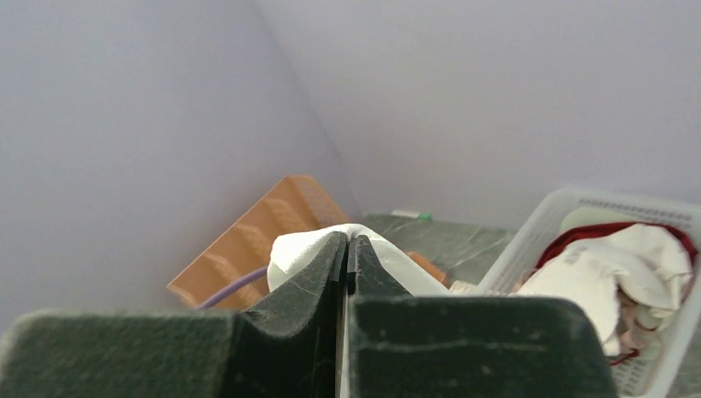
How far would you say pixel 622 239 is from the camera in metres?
0.61

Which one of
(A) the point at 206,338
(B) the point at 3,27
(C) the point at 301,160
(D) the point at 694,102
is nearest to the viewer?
(A) the point at 206,338

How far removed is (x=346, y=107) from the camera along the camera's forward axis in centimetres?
94.5

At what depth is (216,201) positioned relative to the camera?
854 millimetres

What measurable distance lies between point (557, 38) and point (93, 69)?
74.2cm

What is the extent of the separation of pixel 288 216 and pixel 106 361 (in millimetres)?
795

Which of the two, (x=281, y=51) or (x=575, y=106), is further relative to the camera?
(x=281, y=51)

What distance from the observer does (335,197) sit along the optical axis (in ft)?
3.60

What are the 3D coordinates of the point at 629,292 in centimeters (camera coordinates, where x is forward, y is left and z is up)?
(54.8, -39.3, -13.2)

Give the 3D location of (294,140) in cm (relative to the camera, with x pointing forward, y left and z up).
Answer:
(98.7, 13.7, 14.3)

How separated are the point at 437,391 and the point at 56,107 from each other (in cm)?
79.8

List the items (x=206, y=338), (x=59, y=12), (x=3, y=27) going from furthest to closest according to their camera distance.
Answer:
(x=59, y=12) → (x=3, y=27) → (x=206, y=338)

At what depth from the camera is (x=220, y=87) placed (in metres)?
0.84

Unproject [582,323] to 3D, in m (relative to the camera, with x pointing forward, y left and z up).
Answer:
(0.033, -0.019, -0.010)

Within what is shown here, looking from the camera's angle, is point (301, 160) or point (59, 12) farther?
point (301, 160)

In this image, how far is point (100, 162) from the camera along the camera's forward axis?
0.70 m

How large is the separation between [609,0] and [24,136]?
0.86m

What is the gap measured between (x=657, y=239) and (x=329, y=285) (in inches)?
26.26

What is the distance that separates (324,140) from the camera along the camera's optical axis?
1.06 m

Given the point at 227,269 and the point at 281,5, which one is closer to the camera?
the point at 227,269

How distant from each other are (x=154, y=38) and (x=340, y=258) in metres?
0.79

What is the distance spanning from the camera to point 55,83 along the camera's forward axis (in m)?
0.65

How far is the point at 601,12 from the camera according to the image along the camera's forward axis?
20.24 inches
